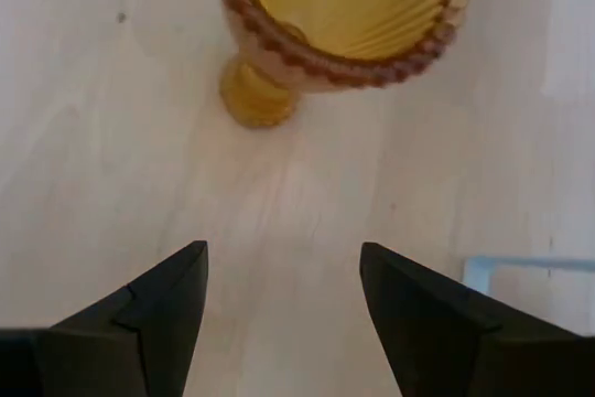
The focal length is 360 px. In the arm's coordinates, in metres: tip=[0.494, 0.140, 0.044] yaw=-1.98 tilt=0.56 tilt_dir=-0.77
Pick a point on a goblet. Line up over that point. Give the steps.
Goblet: pixel (299, 50)
Going straight down, the gripper lands at: (254, 256)
Gap right in the image ≈ -0.003 m
Gap up in the image ≈ 0.057 m
Image right, in the arm's axes = (cos(yaw), sin(yaw)) = (cos(-1.98), sin(-1.98)) = (-0.398, -0.917)
Image up, in the arm's axes = (-sin(yaw), cos(yaw)) = (0.917, -0.398)
Move = gap right * image right + gap up * image up = -0.003 * (-0.398, -0.917) + 0.057 * (0.917, -0.398) = (0.053, -0.020) m
Target = tip + move = (0.494, 0.140) + (0.053, -0.020) = (0.547, 0.120) m
Distance to move = sqrt(0.053^2 + (-0.020)^2) = 0.057 m
Lined up before the move (within 0.02 m)? 0.057 >= 0.02, so no
